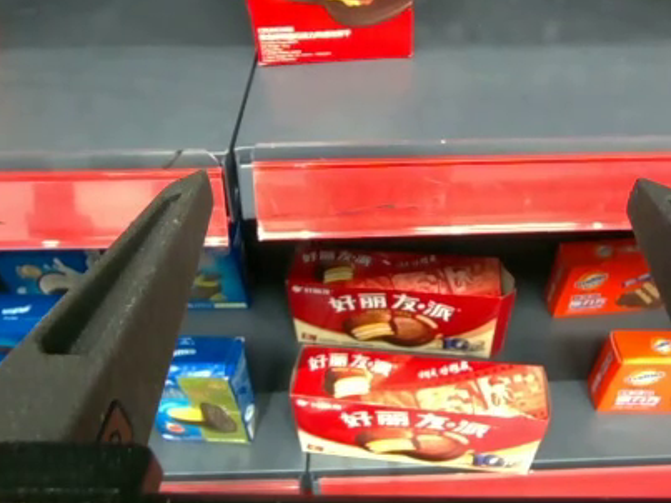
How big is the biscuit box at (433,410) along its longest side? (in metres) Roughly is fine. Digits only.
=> 0.22
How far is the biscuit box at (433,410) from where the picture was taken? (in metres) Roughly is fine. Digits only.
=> 0.47
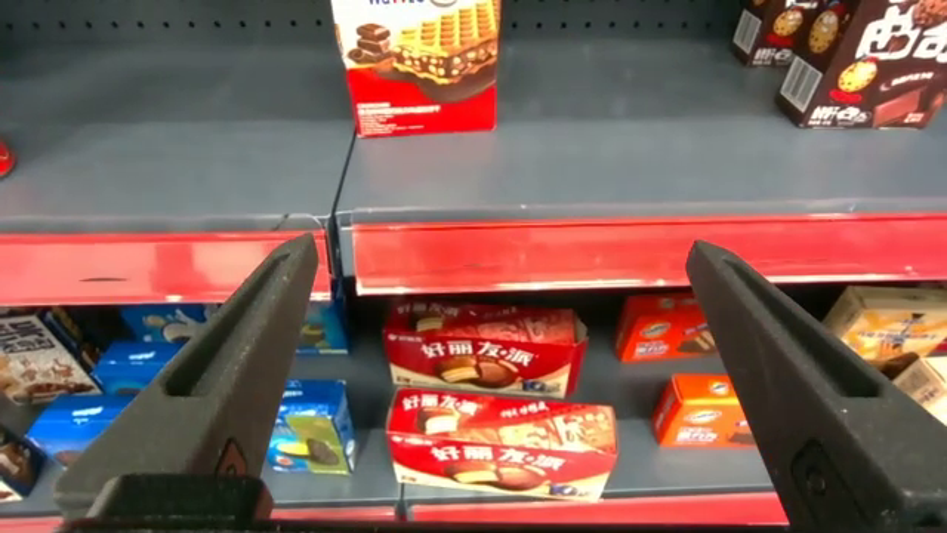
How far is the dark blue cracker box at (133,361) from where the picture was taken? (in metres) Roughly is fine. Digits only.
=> 0.51
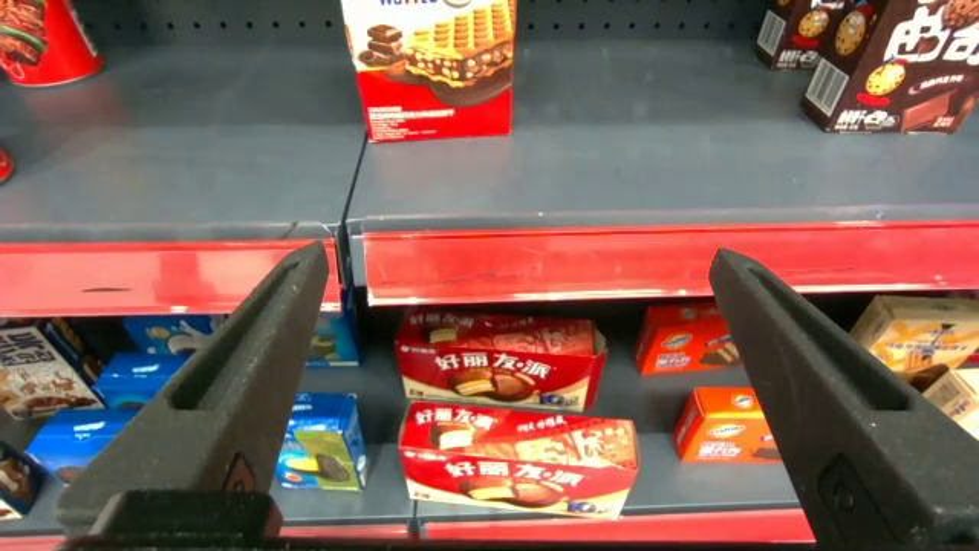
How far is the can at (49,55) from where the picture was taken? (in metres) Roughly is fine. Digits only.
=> 0.38
